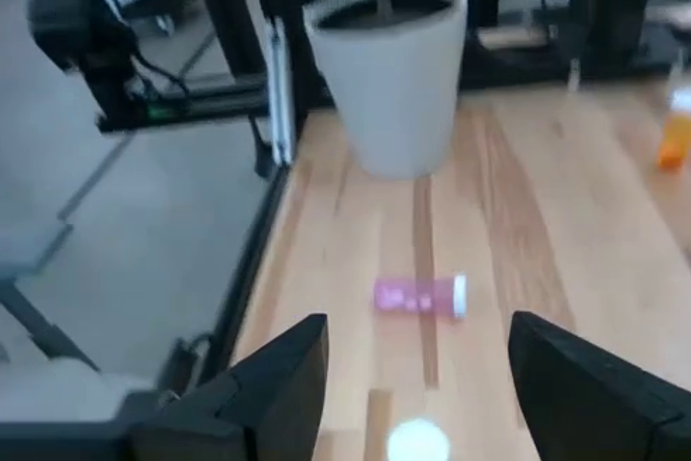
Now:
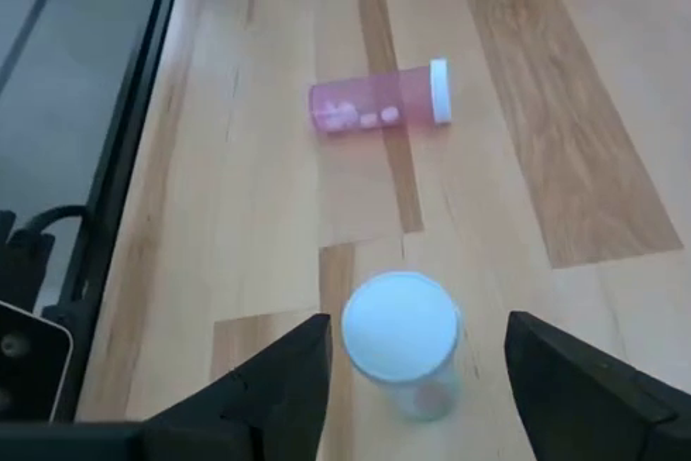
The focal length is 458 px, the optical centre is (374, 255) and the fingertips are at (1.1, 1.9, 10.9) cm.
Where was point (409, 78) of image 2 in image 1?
[440, 284]
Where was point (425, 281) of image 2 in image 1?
[436, 429]
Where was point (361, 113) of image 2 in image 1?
[406, 300]
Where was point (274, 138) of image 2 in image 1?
[345, 306]
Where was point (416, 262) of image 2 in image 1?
[432, 414]
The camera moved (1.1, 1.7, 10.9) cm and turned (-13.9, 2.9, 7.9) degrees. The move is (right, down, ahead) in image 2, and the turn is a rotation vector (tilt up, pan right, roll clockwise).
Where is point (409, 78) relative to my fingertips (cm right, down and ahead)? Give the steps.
In image 1: (440, 284)
Lens distortion: small
Without the rotation = (440, 284) rotated by (13.9, -2.9, -7.9) degrees = (413, 165)
Parallax in y = 165 - 78 = 87 px
Pixels from centre = 165 - 255 = -90 px
Depth = (focal length × move down - pixels from centre × move ahead) / parallax = (458 × 1.7 - (-90) × 10.9) / 87 = (778.6 - (-981)) / 87 = 1759.6 / 87 = 20.2 cm
Right of the camera = (x - centre x) × depth / focal length = (409 - 374) × 20.2 / 458 = 1.5 cm
Down from the camera = (y - centre y) × depth / focal length = (78 - 255) × 20.2 / 458 = -7.8 cm
From the fingertips = (right, down, depth) - fingertips = (1.5, -7.8, 20.2) - (1.1, 1.9, 10.9) = (0.4, -9.7, 9.3) cm
If I closed now, would that point be between the fingertips? no
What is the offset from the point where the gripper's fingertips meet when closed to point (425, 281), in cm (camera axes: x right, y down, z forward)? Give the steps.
In image 1: (436, 429)
Lens distortion: small, but the parallax is too slight for a reliable depth
Depth ≈ 10.5 cm
Right of the camera = (x - centre x) × depth / focal length = (425 - 374) × 10.5 / 458 = 1.2 cm
Down from the camera = (y - centre y) × depth / focal length = (281 - 255) × 10.5 / 458 = 0.6 cm
From the fingertips = (right, down, depth) - fingertips = (1.2, 0.6, 10.5) - (1.1, 1.9, 10.9) = (0.1, -1.3, -0.4) cm
If I closed now, would that point be between the fingertips? maybe
